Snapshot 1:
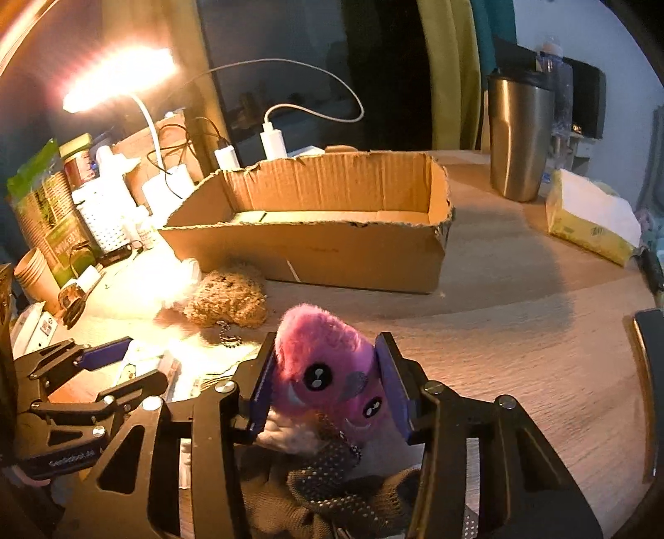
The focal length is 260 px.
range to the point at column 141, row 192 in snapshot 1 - 39 centimetres
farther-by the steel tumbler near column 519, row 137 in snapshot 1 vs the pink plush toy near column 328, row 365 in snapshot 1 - 10 centimetres
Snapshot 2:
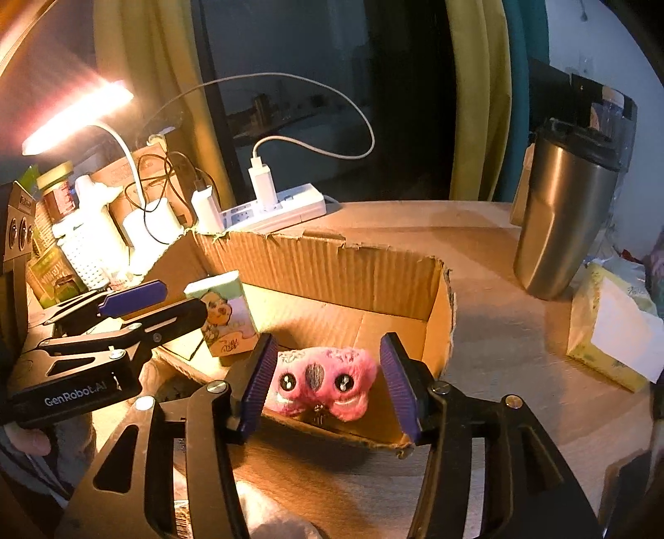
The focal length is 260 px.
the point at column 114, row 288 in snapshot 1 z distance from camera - 27 centimetres
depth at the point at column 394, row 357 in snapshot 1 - 10 centimetres
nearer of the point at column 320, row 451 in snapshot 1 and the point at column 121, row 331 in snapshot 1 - the point at column 320, row 451 in snapshot 1
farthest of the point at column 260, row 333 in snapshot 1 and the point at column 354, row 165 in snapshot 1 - the point at column 354, row 165 in snapshot 1
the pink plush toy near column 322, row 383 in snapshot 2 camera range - 15 centimetres
